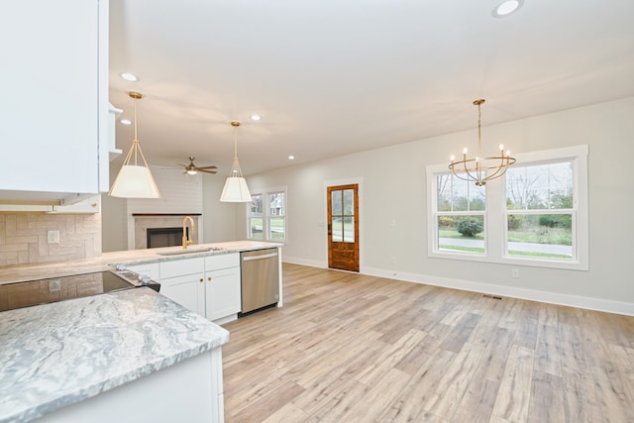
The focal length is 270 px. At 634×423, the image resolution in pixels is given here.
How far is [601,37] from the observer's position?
2.02 m

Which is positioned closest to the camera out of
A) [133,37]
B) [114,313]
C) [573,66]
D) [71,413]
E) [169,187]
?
[71,413]

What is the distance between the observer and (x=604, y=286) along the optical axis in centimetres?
329

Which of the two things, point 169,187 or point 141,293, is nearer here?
point 141,293

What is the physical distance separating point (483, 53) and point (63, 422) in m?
3.09

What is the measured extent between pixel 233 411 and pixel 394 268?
3895 millimetres

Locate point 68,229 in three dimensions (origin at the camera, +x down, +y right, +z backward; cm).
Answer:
(16, -223, -242)

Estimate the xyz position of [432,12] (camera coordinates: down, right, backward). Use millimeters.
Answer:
(-1309, 759, -1768)

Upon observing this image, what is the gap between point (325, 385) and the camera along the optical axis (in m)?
1.98

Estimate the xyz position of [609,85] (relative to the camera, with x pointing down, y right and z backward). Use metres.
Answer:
(-1.32, 3.07, -2.81)

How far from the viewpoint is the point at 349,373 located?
212cm

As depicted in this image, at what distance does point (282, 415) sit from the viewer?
5.58 ft

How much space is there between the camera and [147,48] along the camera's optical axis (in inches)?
80.6

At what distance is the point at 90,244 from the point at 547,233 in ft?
17.9

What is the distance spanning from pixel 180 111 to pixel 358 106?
2141 millimetres

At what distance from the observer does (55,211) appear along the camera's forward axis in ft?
6.84

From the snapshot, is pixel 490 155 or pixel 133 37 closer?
pixel 133 37

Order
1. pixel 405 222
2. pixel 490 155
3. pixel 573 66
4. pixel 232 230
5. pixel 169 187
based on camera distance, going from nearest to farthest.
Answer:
1. pixel 573 66
2. pixel 490 155
3. pixel 405 222
4. pixel 169 187
5. pixel 232 230

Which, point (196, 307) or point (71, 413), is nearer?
point (71, 413)

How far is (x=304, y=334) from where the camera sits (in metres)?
2.80

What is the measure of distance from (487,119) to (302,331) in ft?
12.2

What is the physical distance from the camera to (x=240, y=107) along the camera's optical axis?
125 inches

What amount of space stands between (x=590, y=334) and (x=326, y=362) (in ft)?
8.86
